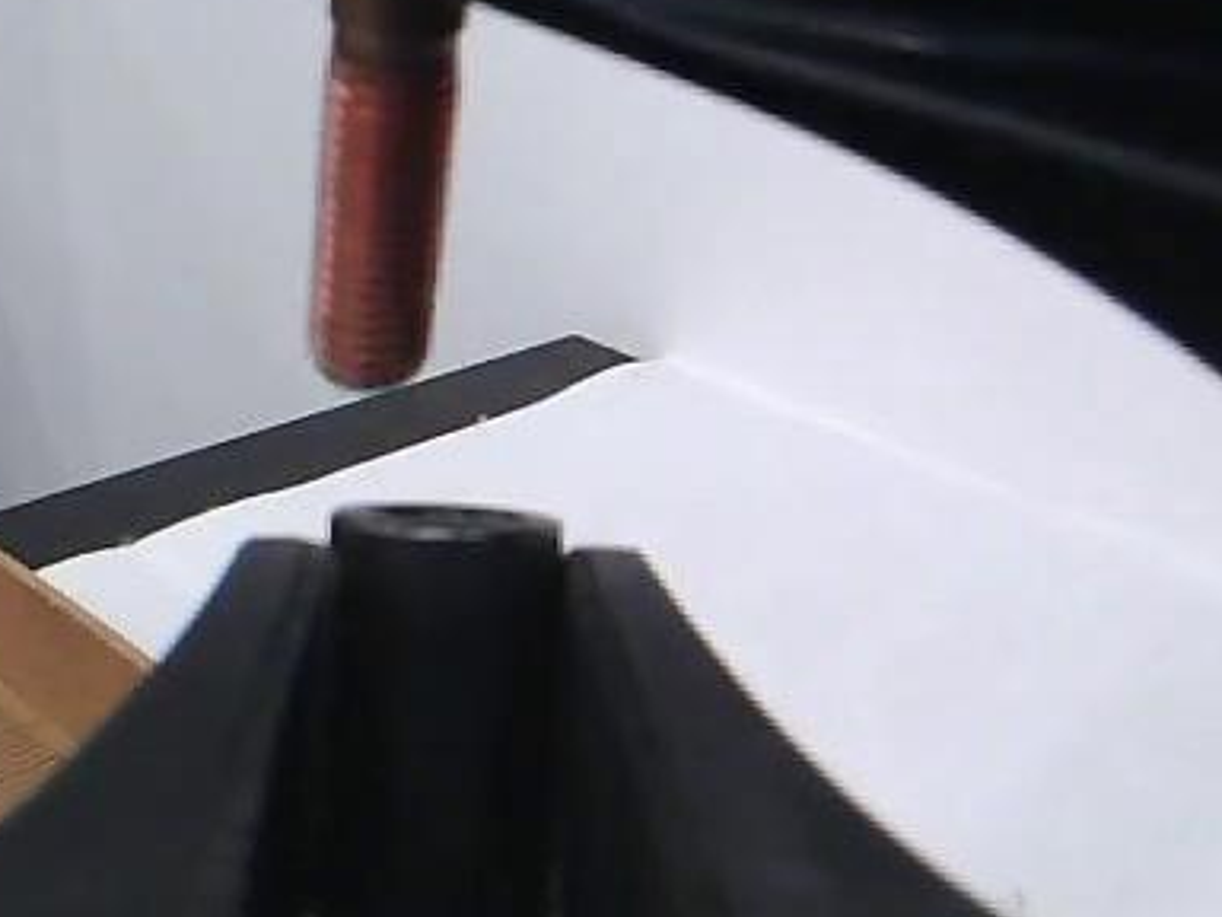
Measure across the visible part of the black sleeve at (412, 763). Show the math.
Real size ~ 1.6 cm
Edge pixels: (322, 760), (554, 769)
Size in the image = sqrt((554 - 322)**2 + (769 - 760)**2) = 232 px
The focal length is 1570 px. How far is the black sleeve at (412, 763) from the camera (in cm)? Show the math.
Depth = focal length * real size / size in the image = 1570 * 1.6 / 232 = 10.8 cm
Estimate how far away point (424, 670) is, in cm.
10.5
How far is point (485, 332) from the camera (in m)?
1.012
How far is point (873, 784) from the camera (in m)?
0.536
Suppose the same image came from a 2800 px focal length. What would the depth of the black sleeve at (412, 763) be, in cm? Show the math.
Depth = focal length * real size / size in the image = 2800 * 1.6 / 232 = 19.3 cm
